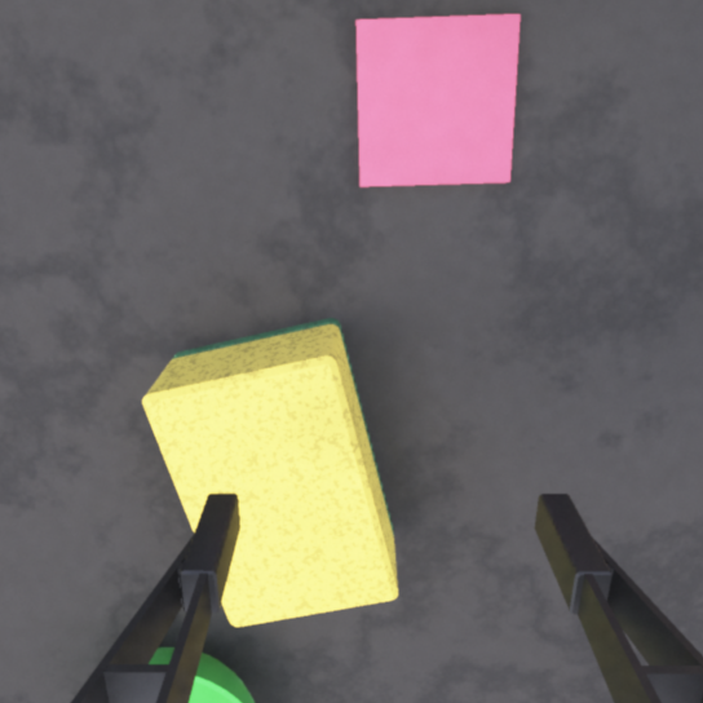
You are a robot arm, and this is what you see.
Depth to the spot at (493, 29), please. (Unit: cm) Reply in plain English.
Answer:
Around 20 cm.
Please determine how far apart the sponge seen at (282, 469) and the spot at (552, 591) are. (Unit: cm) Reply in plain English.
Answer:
I'd say 15 cm.
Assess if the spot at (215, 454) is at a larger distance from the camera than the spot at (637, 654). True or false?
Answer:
False
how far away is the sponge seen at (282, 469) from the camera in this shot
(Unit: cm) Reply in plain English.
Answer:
Depth: 21 cm.
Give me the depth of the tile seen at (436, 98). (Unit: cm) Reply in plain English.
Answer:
The tile seen at (436, 98) sits about 20 cm away.
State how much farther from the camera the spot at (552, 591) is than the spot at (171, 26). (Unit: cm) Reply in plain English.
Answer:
8 cm more distance.
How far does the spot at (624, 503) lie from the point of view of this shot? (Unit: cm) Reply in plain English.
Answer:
Roughly 26 cm from the viewpoint.
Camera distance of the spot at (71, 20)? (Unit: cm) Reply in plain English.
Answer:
Maybe 20 cm.
